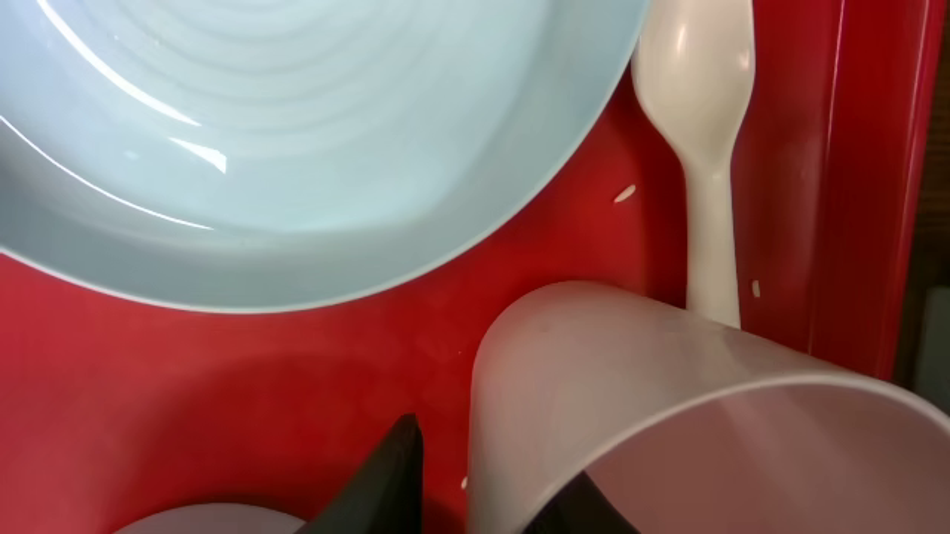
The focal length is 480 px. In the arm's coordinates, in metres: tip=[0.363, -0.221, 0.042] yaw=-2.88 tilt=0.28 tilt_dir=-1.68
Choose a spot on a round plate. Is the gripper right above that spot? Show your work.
Round plate: at (269, 150)
Spot straight below the gripper: (456, 353)
Error right in the picture ≈ -0.047 m
Error up in the picture ≈ 0.056 m
Picture right, in the arm's axes = (cos(yaw), sin(yaw)) = (cos(-2.88), sin(-2.88)) = (-0.966, -0.259)
Picture up, in the arm's axes = (-sin(yaw), cos(yaw)) = (0.259, -0.966)
Move = error right × picture right + error up × picture up = -0.047 × (-0.966, -0.259) + 0.056 × (0.259, -0.966) = (0.060, -0.042) m
Target = tip + move = (0.363, -0.221) + (0.060, -0.042) = (0.423, -0.263) m
Distance to move = √(0.060² + (-0.042)²) = 0.073 m
Lined up (within 0.02 m)? 0.073 ≥ 0.02, so no
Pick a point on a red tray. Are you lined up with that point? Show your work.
Red tray: at (172, 408)
Spot straight below the gripper: (456, 353)
Error right in the picture ≈ -0.081 m
Error up in the picture ≈ -0.016 m
Picture right, in the arm's axes = (cos(yaw), sin(yaw)) = (cos(-2.88), sin(-2.88)) = (-0.966, -0.259)
Picture up, in the arm's axes = (-sin(yaw), cos(yaw)) = (0.259, -0.966)
Move = error right × picture right + error up × picture up = -0.081 × (-0.966, -0.259) + (-0.016) × (0.259, -0.966) = (0.074, 0.036) m
Target = tip + move = (0.363, -0.221) + (0.074, 0.036) = (0.437, -0.185) m
Distance to move = √(0.074² + 0.036²) = 0.082 m
Lined up (within 0.02 m)? 0.082 ≥ 0.02, so no
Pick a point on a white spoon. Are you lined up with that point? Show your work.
White spoon: at (693, 61)
Spot straight below the gripper: (456, 353)
Error right in the picture ≈ 0.057 m
Error up in the picture ≈ 0.079 m
Picture right, in the arm's axes = (cos(yaw), sin(yaw)) = (cos(-2.88), sin(-2.88)) = (-0.966, -0.259)
Picture up, in the arm's axes = (-sin(yaw), cos(yaw)) = (0.259, -0.966)
Move = error right × picture right + error up × picture up = 0.057 × (-0.966, -0.259) + 0.079 × (0.259, -0.966) = (-0.035, -0.091) m
Target = tip + move = (0.363, -0.221) + (-0.035, -0.091) = (0.328, -0.312) m
Distance to move = √((-0.035)² + (-0.091)²) = 0.097 m
Lined up (within 0.02 m)? 0.097 ≥ 0.02, so no
